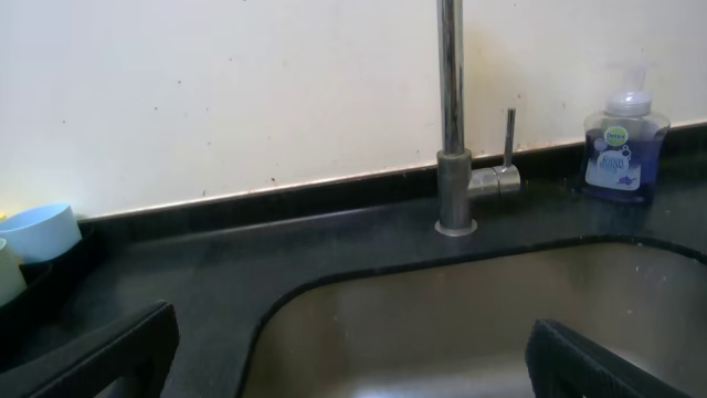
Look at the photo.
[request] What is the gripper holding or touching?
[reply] The gripper isn't holding anything, as its jaws are open and empty.
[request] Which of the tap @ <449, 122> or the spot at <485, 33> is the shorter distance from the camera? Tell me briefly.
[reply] The nearer one is the tap @ <449, 122>.
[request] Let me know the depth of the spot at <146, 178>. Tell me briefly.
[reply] 0.495 meters from the camera.
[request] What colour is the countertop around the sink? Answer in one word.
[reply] Black
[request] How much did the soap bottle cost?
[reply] The photo can't show what the soap bottle cost.
